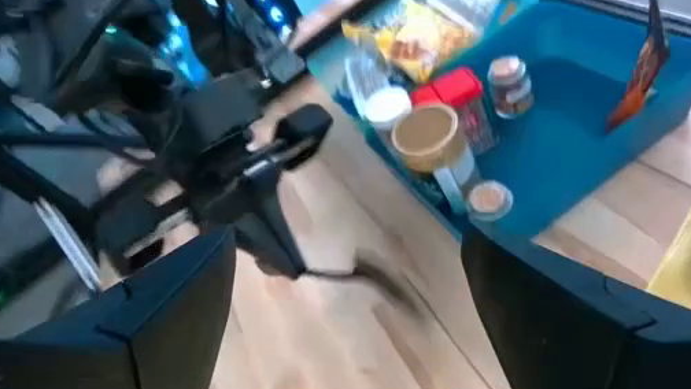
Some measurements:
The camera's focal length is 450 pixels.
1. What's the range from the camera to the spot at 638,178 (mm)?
About 402 millimetres from the camera.
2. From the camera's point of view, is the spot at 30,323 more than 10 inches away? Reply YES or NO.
YES.
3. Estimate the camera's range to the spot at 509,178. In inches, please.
17.9 inches or so.
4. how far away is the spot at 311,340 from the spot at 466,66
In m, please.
Close to 0.332 metres.
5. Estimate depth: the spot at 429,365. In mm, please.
Roughly 386 millimetres.
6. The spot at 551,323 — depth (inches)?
Close to 3.2 inches.
